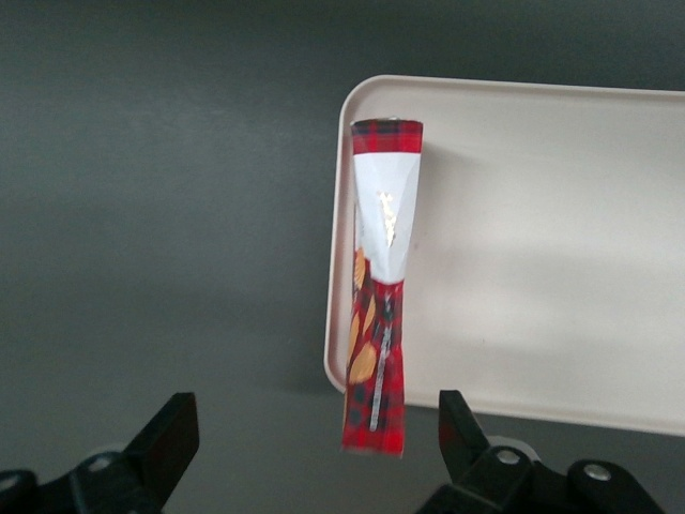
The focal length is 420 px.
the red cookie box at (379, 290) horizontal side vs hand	Right
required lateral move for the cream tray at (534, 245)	Right
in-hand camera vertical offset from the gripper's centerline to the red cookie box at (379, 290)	2.2 centimeters up
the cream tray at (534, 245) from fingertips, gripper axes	16.4 centimeters right, then 3.7 centimeters up, then 17.4 centimeters forward
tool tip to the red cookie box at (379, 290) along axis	8.4 centimeters
